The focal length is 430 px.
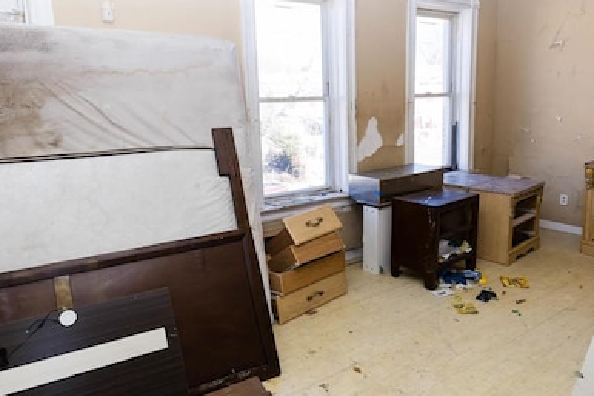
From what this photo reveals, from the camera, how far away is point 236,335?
196cm

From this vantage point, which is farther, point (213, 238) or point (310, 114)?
point (310, 114)

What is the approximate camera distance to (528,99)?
4150 mm

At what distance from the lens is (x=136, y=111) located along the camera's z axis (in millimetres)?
2068

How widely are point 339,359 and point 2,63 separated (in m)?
2.10

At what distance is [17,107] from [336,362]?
1922 millimetres

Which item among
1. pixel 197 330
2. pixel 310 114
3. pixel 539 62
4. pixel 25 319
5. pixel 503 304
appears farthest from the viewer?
pixel 539 62

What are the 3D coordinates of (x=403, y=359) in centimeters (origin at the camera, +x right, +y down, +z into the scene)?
(54, 82, 221)

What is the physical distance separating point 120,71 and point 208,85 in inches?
17.7

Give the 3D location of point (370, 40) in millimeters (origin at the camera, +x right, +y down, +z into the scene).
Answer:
(576, -1247, 3343)

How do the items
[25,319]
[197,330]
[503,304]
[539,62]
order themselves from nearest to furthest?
[25,319] → [197,330] → [503,304] → [539,62]

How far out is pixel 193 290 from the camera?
1870 mm

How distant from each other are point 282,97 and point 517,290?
6.93 feet

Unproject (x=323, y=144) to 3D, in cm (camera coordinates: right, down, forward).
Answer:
(21, -44, 342)

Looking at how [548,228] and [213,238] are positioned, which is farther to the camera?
[548,228]

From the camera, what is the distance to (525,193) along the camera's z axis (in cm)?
339

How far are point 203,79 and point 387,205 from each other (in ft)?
5.46

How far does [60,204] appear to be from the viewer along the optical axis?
1696 millimetres

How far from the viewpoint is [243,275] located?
2023 mm

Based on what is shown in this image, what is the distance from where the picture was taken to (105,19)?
2230mm

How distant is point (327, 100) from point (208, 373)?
2226 millimetres

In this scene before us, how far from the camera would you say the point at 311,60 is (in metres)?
3.24
